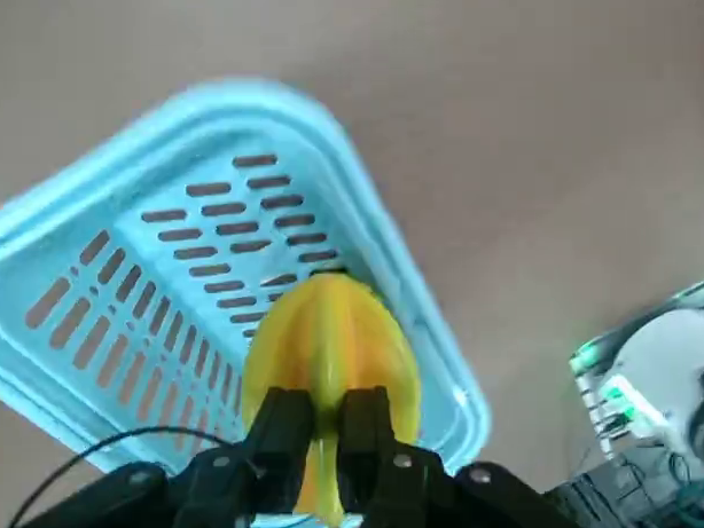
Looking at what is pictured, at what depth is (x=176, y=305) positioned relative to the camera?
0.414m

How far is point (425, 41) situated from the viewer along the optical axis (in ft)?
1.198

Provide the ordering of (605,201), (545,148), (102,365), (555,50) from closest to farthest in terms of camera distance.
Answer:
(102,365)
(555,50)
(545,148)
(605,201)

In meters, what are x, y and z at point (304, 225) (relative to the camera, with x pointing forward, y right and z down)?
(0.418, -0.045, -0.037)

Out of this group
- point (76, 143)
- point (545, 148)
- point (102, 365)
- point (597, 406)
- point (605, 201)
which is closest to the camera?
point (102, 365)

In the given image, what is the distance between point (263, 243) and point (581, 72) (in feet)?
1.087

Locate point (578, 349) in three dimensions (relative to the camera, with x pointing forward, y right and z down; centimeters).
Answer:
(56.5, 29.2, 11.1)

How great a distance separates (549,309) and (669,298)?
0.168 metres

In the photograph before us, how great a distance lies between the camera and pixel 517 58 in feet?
1.261

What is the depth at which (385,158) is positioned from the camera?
1.327 ft

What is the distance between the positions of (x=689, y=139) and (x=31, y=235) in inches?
22.35

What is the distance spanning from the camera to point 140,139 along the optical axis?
19.5cm

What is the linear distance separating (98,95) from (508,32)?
13.22 inches

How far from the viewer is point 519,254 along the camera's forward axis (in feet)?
1.577

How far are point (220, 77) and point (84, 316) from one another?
20.7 cm

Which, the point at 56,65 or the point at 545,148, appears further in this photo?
the point at 545,148

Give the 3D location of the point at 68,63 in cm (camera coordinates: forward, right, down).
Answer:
(32.9, -21.0, -14.9)

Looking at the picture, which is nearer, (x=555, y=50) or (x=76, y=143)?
(x=76, y=143)

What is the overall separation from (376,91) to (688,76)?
305 mm

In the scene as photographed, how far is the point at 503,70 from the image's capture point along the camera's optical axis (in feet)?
1.269

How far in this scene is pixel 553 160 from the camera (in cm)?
43.6

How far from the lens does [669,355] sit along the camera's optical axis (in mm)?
542

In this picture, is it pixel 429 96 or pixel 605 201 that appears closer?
pixel 429 96
